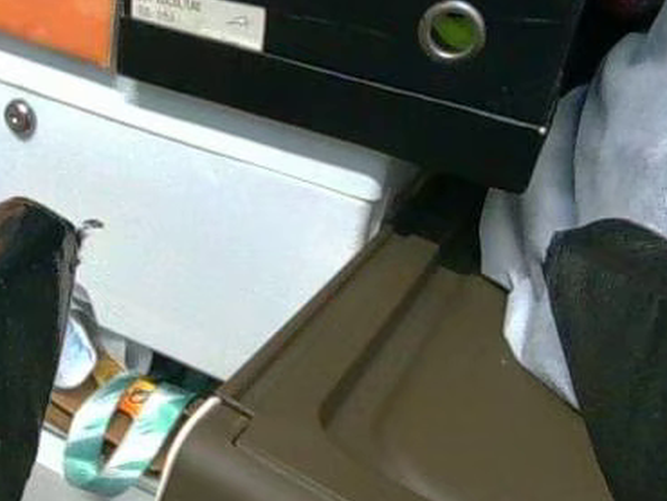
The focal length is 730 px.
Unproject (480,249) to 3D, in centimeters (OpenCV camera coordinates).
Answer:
(8.1, -0.1, 42.1)

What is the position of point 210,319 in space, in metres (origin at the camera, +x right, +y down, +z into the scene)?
(-0.074, 0.041, 0.435)

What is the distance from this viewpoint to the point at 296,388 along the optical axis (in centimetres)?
26.3

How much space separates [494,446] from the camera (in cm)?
28.9

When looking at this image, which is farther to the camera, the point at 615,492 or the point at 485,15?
the point at 485,15

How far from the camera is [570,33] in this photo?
0.293 m

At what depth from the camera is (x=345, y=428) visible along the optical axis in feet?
0.871

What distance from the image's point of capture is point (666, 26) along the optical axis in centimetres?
36.2

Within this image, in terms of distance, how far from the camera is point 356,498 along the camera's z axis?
0.746 feet

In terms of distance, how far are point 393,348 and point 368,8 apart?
0.480 feet

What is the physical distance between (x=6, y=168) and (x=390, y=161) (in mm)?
243

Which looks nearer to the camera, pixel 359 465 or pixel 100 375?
pixel 359 465

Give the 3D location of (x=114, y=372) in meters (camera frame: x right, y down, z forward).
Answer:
(-0.158, 0.088, 0.519)

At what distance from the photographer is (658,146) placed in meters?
0.309

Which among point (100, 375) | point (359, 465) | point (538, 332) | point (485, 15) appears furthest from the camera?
point (100, 375)

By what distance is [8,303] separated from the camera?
69 millimetres

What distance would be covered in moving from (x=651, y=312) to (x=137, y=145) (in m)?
0.353

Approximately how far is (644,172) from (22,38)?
31.6cm

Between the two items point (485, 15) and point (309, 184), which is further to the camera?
point (309, 184)

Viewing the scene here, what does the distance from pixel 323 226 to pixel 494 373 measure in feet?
0.362

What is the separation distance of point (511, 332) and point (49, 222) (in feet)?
0.986

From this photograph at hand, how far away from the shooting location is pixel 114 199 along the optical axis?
1.380 ft

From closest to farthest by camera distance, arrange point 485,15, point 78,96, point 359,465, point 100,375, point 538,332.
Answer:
1. point 359,465
2. point 485,15
3. point 538,332
4. point 78,96
5. point 100,375
